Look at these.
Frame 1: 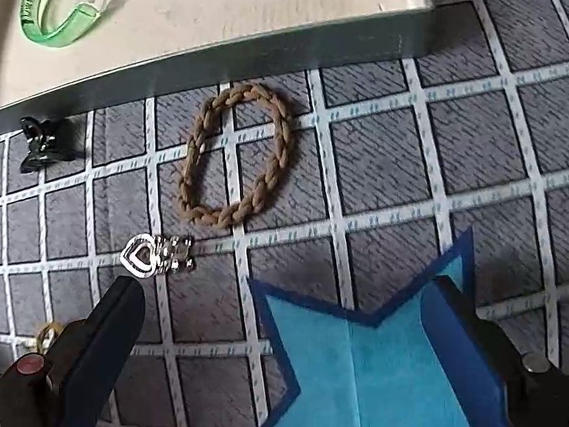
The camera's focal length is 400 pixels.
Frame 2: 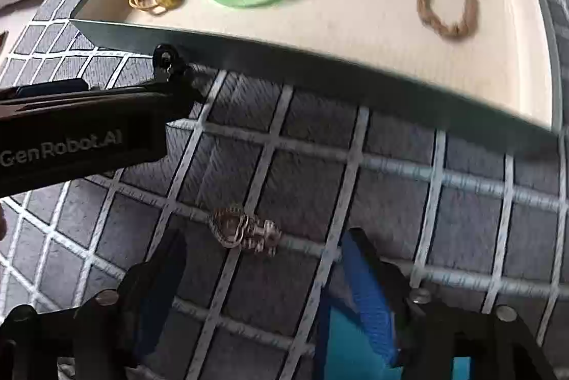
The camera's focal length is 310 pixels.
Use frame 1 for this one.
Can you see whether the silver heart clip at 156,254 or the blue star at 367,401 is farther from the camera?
The silver heart clip, I'd say.
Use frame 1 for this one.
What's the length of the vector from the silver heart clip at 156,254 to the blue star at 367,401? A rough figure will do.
Somewhere around 4 in.
